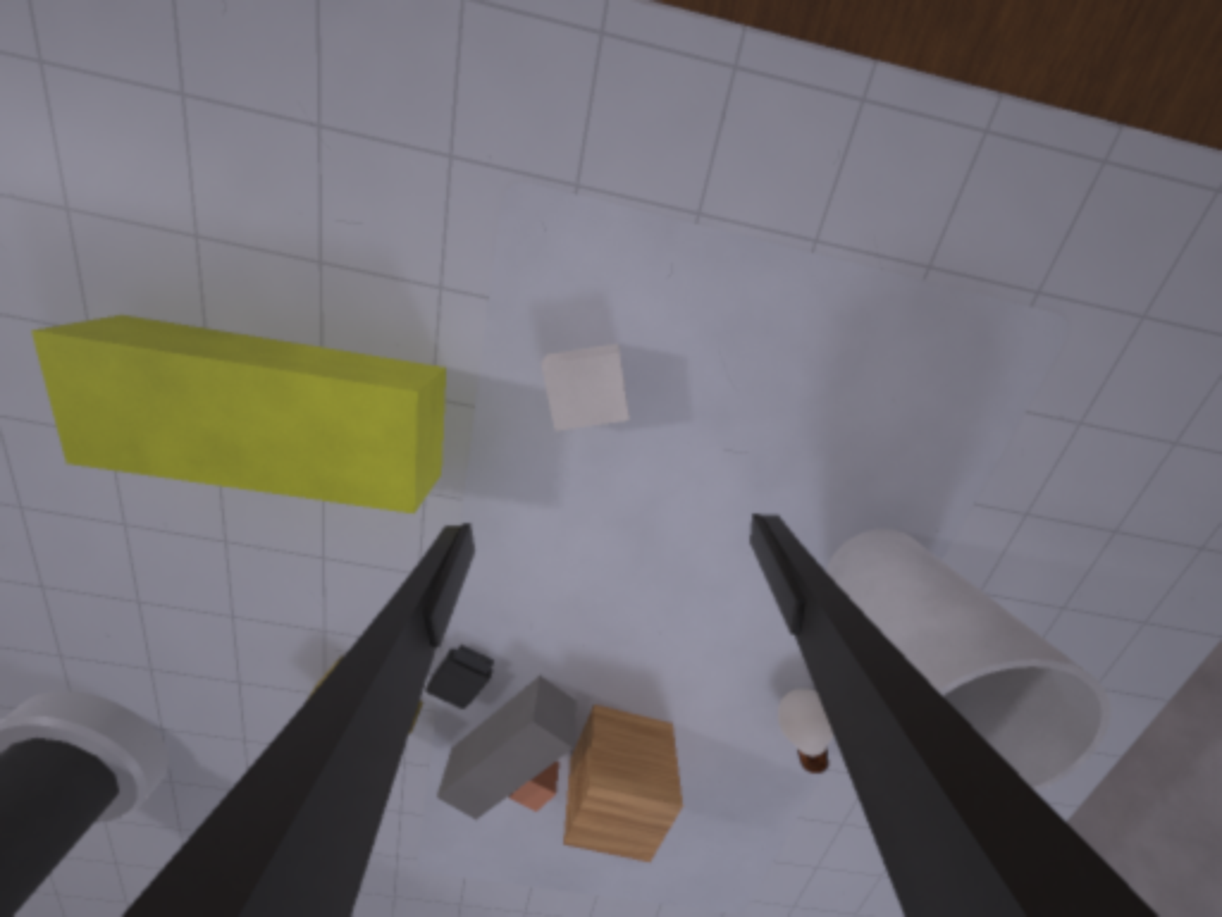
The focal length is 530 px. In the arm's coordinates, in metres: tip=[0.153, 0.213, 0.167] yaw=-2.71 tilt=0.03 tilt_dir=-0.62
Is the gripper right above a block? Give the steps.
Block: pixel (585, 388)
Going straight down, the gripper lands at: (611, 410)
Error right in the image: about -0.011 m
Error up in the image: about 0.010 m
Image right, in the arm's axes = (cos(yaw), sin(yaw)) = (cos(-2.71), sin(-2.71)) = (-0.908, -0.418)
Image up, in the arm's axes = (-sin(yaw), cos(yaw)) = (0.418, -0.908)
Move = error right * image right + error up * image up = -0.011 * (-0.908, -0.418) + 0.010 * (0.418, -0.908) = (0.014, -0.004) m
New position = tip + move = (0.153, 0.213) + (0.014, -0.004) = (0.167, 0.209) m
Length of the move = sqrt(0.014^2 + (-0.004)^2) = 0.015 m
Lined up (within 0.02 m)? 0.015 < 0.02, so yes
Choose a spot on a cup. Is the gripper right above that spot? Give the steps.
Cup: pixel (974, 643)
Going straight down, the gripper lands at: (611, 410)
Error right in the image: about 0.122 m
Error up in the image: about -0.065 m
Image right, in the arm's axes = (cos(yaw), sin(yaw)) = (cos(-2.71), sin(-2.71)) = (-0.908, -0.418)
Image up, in the arm's axes = (-sin(yaw), cos(yaw)) = (0.418, -0.908)
Move = error right * image right + error up * image up = 0.122 * (-0.908, -0.418) + (-0.065) * (0.418, -0.908) = (-0.138, 0.008) m
New position = tip + move = (0.153, 0.213) + (-0.138, 0.008) = (0.015, 0.221) m
Length of the move = sqrt((-0.138)^2 + 0.008^2) = 0.138 m
Lined up (within 0.02 m)? 0.138 >= 0.02, so no
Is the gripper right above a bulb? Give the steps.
Bulb: pixel (805, 729)
Going straight down, the gripper lands at: (611, 410)
Error right in the image: about 0.097 m
Error up in the image: about -0.178 m
Image right, in the arm's axes = (cos(yaw), sin(yaw)) = (cos(-2.71), sin(-2.71)) = (-0.908, -0.418)
Image up, in the arm's axes = (-sin(yaw), cos(yaw)) = (0.418, -0.908)
Move = error right * image right + error up * image up = 0.097 * (-0.908, -0.418) + (-0.178) * (0.418, -0.908) = (-0.162, 0.121) m
New position = tip + move = (0.153, 0.213) + (-0.162, 0.121) = (-0.009, 0.334) m
Length of the move = sqrt((-0.162)^2 + 0.121^2) = 0.202 m
Lined up (within 0.02 m)? 0.202 >= 0.02, so no
